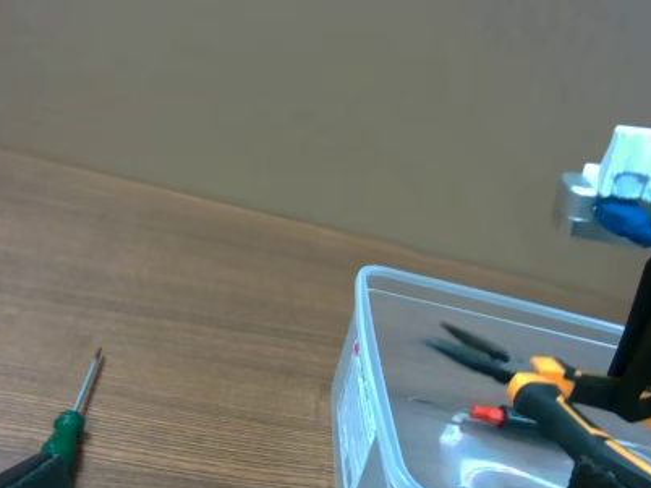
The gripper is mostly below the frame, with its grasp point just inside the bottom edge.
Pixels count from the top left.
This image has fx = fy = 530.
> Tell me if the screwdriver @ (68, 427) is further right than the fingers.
no
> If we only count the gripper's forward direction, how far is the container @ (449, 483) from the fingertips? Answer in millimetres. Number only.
176
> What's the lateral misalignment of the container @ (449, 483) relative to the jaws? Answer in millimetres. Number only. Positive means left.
-81
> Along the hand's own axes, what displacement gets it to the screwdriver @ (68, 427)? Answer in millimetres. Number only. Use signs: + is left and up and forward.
133, -112, 145
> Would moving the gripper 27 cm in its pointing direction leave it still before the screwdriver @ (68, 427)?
no
